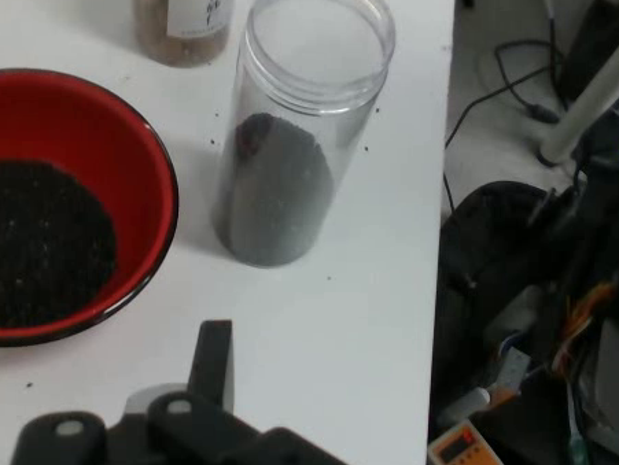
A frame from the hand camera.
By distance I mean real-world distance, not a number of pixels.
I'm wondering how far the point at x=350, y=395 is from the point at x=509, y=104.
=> 914 mm.
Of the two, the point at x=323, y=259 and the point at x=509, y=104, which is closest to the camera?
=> The point at x=323, y=259.
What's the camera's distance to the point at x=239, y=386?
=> 452 mm.
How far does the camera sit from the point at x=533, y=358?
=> 842 mm.
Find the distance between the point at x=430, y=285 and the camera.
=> 499 mm.
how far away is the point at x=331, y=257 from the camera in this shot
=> 496 mm.
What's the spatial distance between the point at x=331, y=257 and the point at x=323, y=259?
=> 5 mm.
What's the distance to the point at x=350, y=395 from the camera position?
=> 461 mm.
